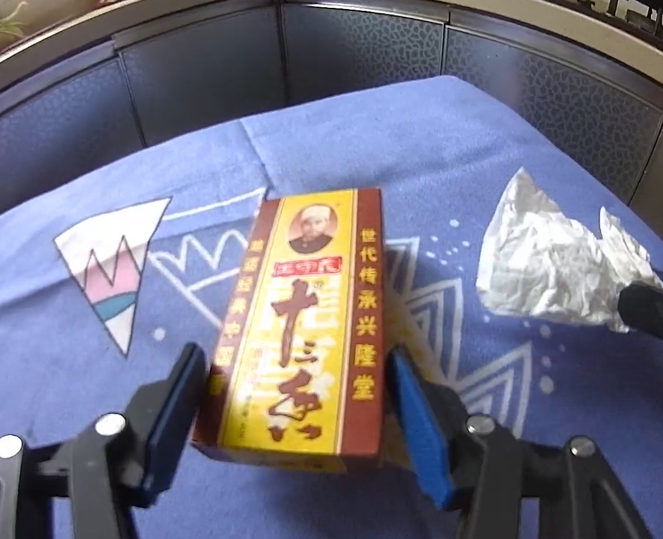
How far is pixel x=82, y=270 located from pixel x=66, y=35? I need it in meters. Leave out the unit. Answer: 0.464
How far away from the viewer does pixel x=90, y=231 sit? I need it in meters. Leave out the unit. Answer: 0.199
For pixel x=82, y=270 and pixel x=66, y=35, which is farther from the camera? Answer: pixel x=66, y=35
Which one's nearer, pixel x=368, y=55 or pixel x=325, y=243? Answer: pixel x=325, y=243
